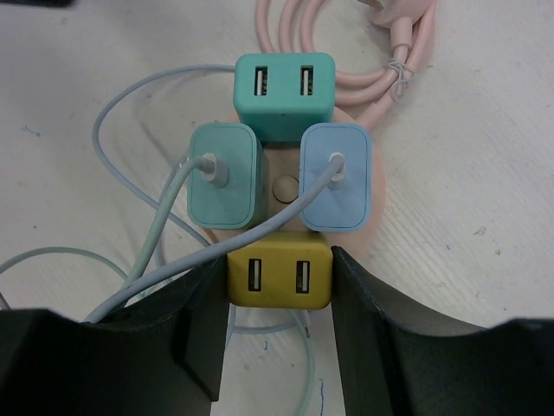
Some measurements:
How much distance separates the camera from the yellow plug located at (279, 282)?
about 12.7 cm
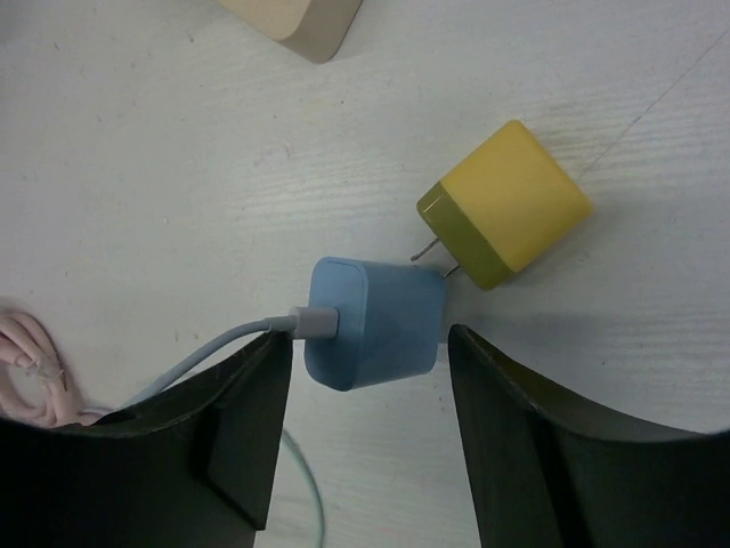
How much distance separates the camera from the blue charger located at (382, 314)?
about 13.5 cm
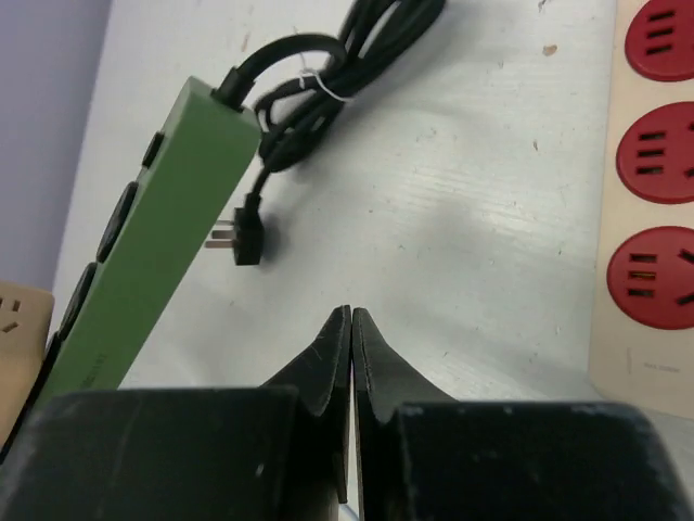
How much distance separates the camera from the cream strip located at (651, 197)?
about 15.3 cm
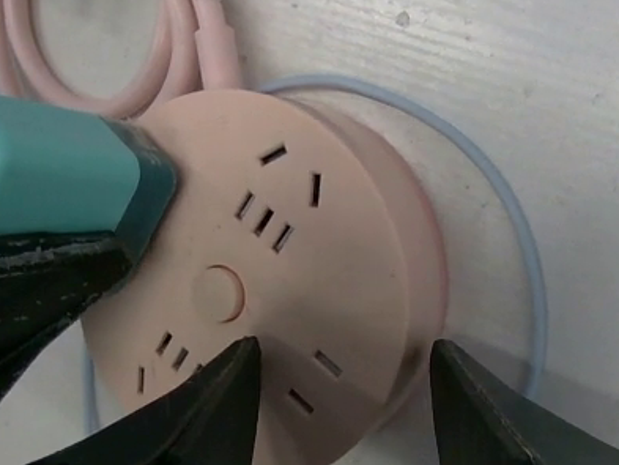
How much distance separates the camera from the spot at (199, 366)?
about 16.0 cm
